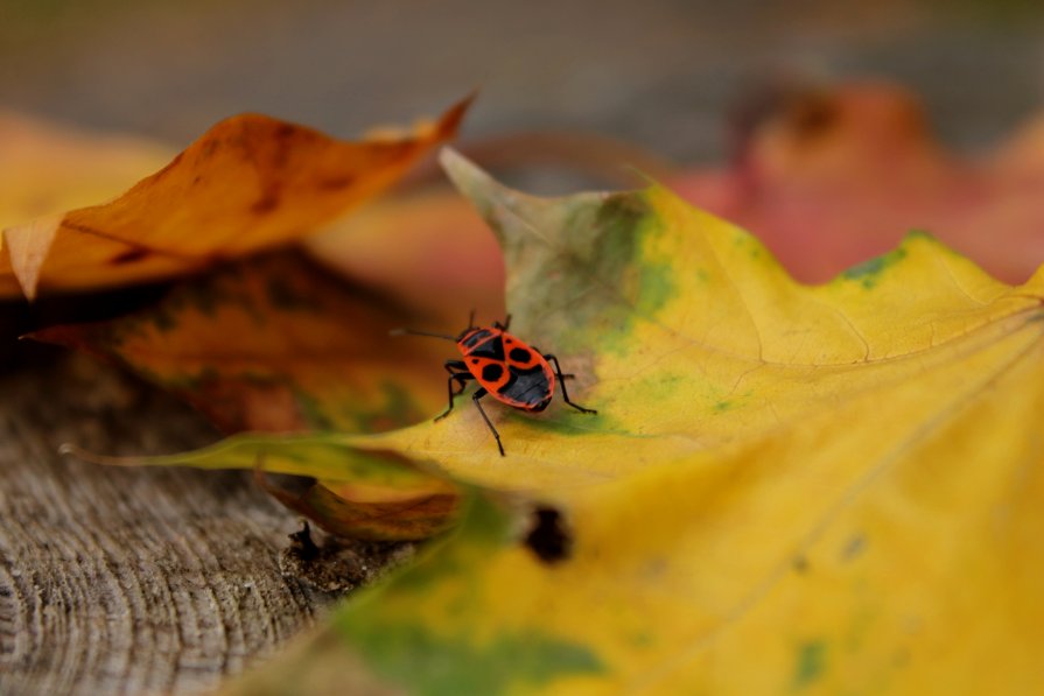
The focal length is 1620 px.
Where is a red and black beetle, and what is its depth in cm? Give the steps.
Pixel: (502, 371)
Edges: (394, 331), (595, 410)
Apparent span = √((595 - 394)² + (410 - 331)²) = 216 px
Physical span ≈ 1.6 cm
Depth = focal length · physical span / apparent span = 1620 · 1.6 / 216 = 12.0 cm
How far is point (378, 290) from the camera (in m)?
0.157
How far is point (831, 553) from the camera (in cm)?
9.8
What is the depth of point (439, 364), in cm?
14.5
